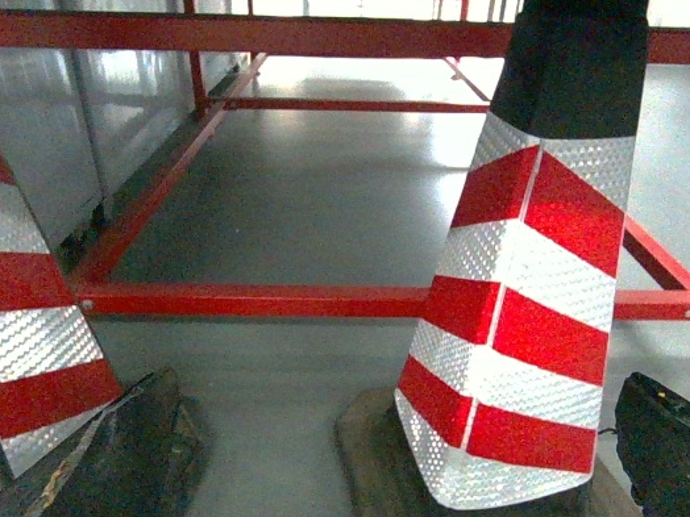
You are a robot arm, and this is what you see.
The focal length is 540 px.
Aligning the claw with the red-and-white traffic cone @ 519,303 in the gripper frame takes 5.9 inches to the right and 8.1 inches down.
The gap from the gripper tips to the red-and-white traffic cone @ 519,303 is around 16.8 inches.
